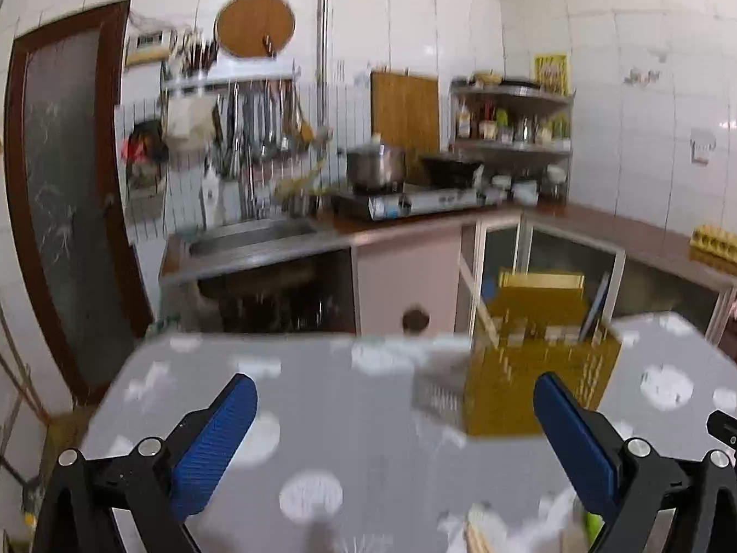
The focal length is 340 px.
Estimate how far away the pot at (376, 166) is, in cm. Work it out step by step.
Physical span ≈ 23.1 cm
Opposite edges: (347, 167), (405, 167)
Span in pixels = 405 - 347 = 58 px
Distance from the camera = focal length · physical span / span in pixels = 340 · 23.1 / 58 = 135.4 cm
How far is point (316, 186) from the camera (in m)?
1.503
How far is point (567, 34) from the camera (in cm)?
144.7
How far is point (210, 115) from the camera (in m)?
1.039
